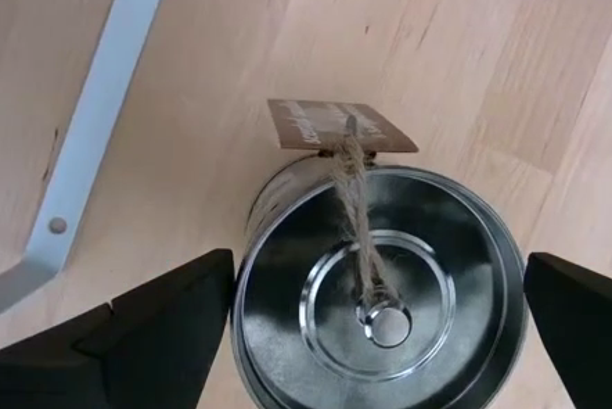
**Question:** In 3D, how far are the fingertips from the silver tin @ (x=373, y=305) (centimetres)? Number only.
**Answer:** 1.0

